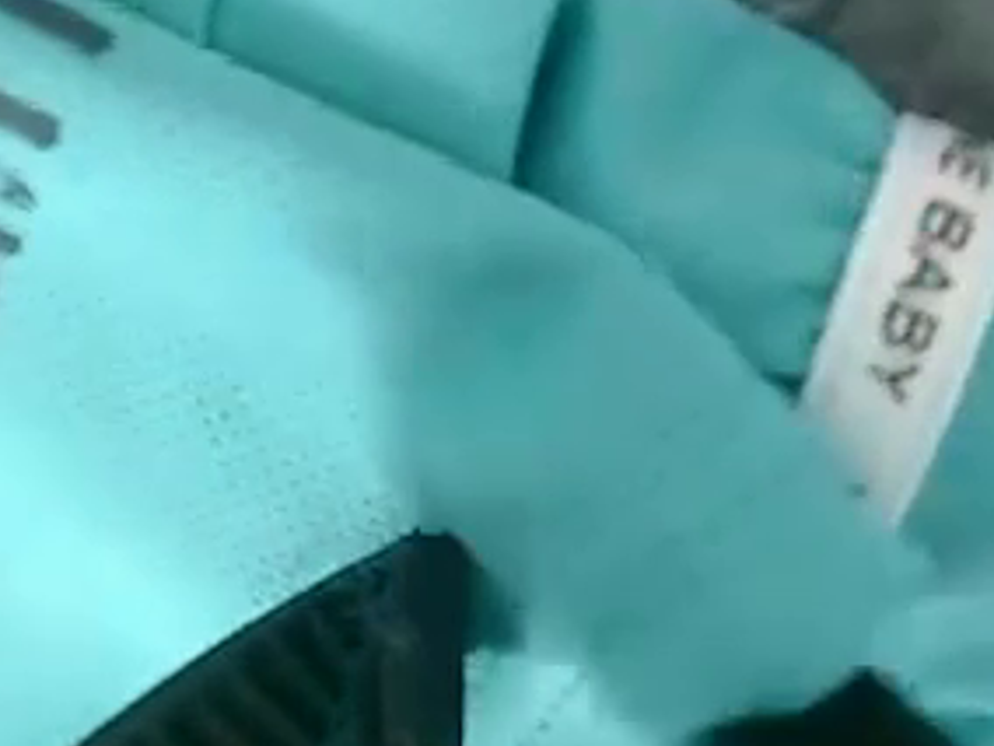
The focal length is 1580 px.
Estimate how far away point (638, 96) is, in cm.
11.7
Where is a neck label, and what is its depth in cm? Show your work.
Position in the image: (911, 313)
Edge pixels: (856, 473), (972, 142)
Apparent size = sqrt((972 - 856)^2 + (473 - 142)^2) = 351 px
Real size: about 2.7 cm
Distance from the camera = focal length * real size / apparent size = 1580 * 2.7 / 351 = 12.2 cm
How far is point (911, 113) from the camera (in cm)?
12.5
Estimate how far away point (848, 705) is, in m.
0.11
